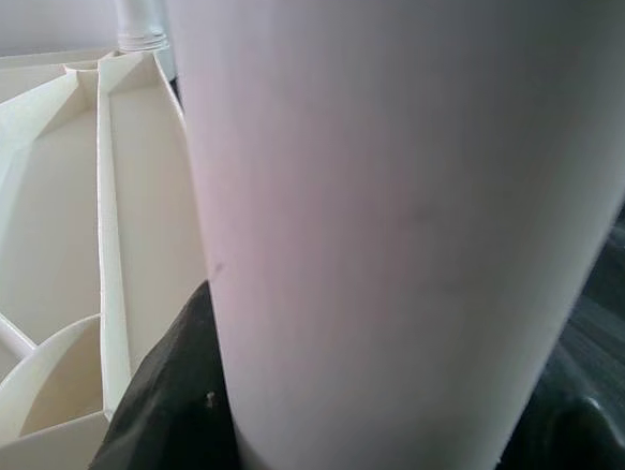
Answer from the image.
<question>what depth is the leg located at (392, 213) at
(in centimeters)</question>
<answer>about 5 cm</answer>
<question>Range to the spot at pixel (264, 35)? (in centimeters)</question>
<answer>about 5 cm</answer>
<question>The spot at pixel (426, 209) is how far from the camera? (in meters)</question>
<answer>about 0.05 m</answer>
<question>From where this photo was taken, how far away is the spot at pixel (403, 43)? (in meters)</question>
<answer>about 0.04 m</answer>
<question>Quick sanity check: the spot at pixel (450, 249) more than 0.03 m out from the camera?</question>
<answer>yes</answer>
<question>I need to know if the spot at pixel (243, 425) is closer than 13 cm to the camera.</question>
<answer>yes</answer>
